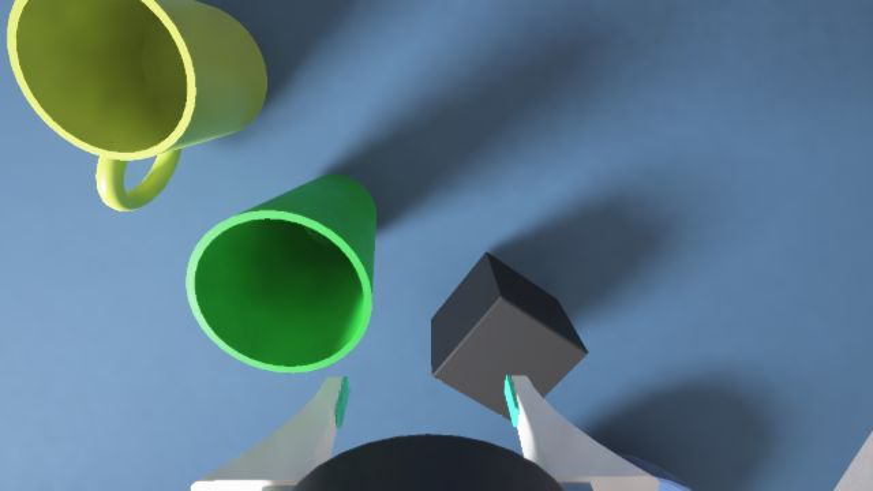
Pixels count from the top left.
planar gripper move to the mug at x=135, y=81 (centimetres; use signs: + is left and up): 15.5, 11.0
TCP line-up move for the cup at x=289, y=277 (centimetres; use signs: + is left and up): 7.4, 1.1
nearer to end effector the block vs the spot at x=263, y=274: block
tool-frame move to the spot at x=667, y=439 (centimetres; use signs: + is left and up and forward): -19.4, -16.2, 12.7
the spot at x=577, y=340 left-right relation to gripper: right
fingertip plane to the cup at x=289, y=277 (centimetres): 7.5
